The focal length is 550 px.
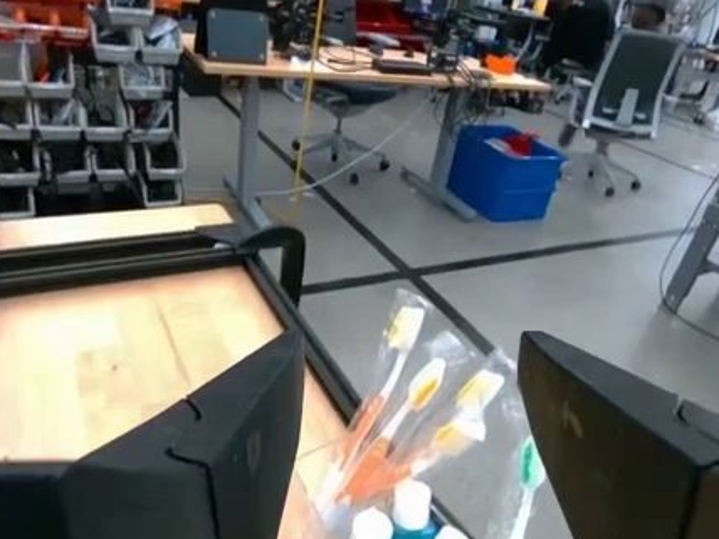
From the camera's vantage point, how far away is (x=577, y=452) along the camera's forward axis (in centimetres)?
8.4

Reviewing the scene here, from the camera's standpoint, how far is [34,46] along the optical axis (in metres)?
1.846

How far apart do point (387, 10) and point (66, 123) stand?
3488 millimetres

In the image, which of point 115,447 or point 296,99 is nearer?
point 115,447

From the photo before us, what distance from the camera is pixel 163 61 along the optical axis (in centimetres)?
200.3

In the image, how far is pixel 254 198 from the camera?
109.37 inches

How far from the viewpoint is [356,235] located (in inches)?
106.08

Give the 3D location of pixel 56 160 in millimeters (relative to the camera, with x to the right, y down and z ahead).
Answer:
(-1140, -411, 2016)

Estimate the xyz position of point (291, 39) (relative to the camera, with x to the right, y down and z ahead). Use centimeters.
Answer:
(-31.2, -105.4, 245.6)

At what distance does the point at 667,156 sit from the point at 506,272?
3.204 meters

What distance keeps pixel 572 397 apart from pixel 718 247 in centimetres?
292.9

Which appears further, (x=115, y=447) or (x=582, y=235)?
(x=582, y=235)

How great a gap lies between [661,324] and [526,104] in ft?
4.781

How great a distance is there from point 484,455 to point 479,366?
49 mm

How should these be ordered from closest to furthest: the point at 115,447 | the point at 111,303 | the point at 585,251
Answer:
the point at 115,447 → the point at 111,303 → the point at 585,251

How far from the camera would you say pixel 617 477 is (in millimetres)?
73

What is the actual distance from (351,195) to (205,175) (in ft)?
2.719

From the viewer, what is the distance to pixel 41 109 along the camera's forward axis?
6.293 feet

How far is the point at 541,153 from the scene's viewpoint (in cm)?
309.9

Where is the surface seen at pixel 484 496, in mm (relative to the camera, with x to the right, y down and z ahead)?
(72, 131, 315)

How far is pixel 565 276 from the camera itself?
2638mm

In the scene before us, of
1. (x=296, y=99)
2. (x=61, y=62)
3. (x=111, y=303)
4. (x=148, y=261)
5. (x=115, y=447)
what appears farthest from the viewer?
(x=296, y=99)
